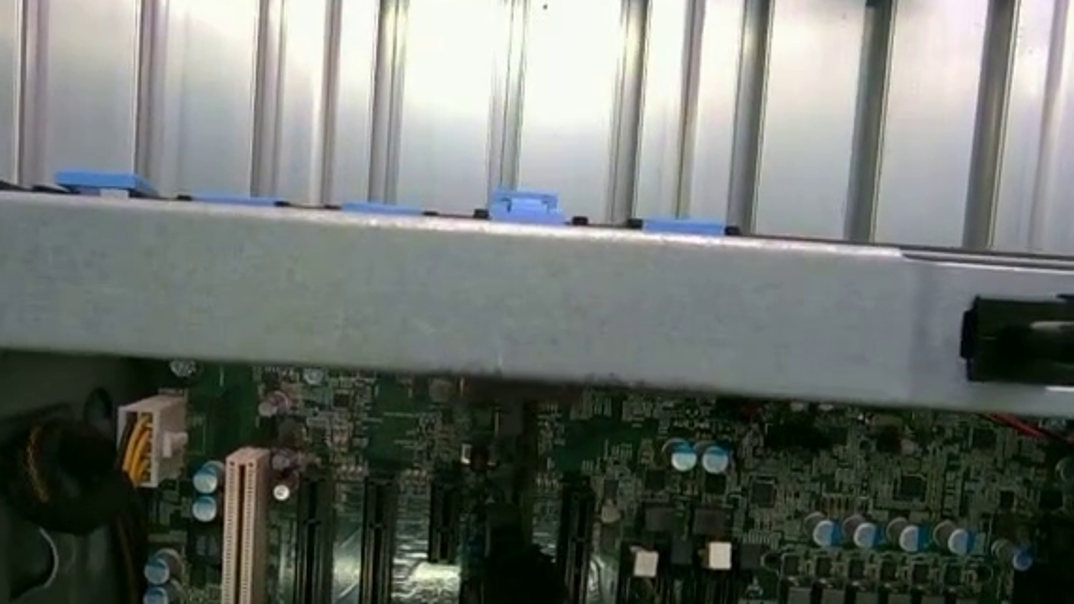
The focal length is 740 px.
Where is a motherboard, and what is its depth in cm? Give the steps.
Position in the image: (845, 544)
Opposite edges: (149, 532), (1011, 581)
Span in the image = √((1011 - 149)² + (581 - 532)²) = 863 px
Actual span ≈ 27.2 cm
Distance = focal length · actual span / span in the image = 740 · 27.2 / 863 = 23.3 cm
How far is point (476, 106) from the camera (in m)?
0.243
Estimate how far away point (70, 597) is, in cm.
20.7
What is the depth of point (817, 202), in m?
0.244
